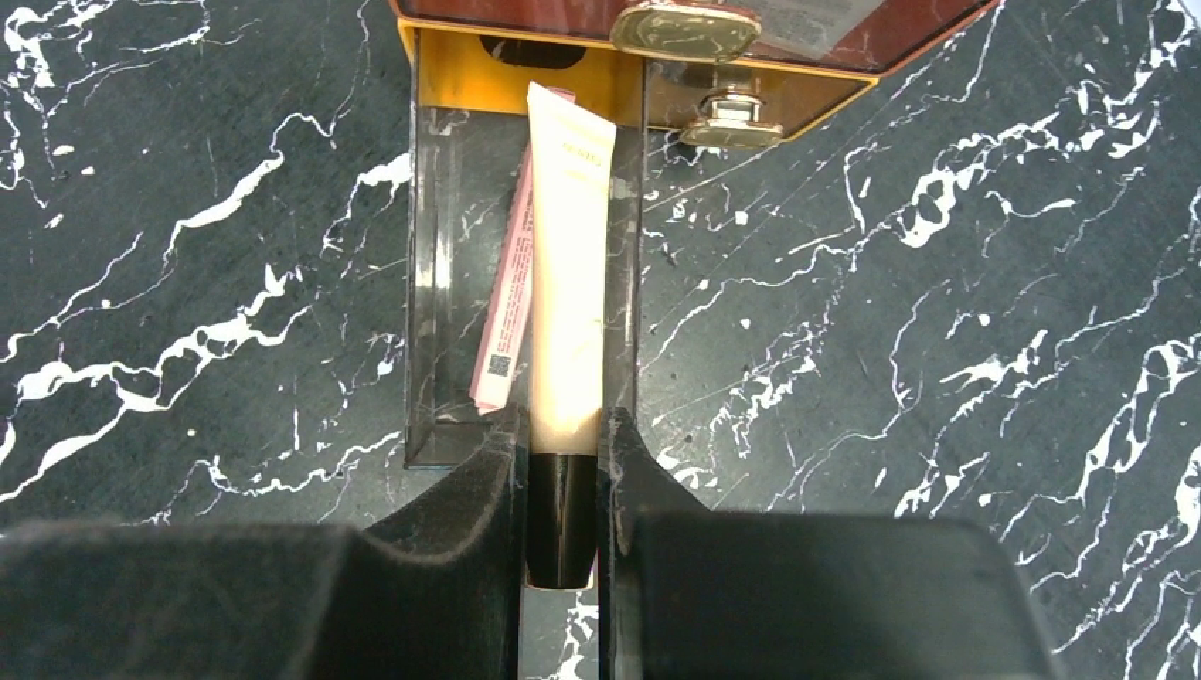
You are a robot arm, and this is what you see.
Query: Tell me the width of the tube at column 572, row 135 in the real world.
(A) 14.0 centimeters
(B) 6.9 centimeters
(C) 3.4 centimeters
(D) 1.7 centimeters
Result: D
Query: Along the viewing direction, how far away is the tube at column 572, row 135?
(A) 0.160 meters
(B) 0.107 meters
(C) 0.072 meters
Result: A
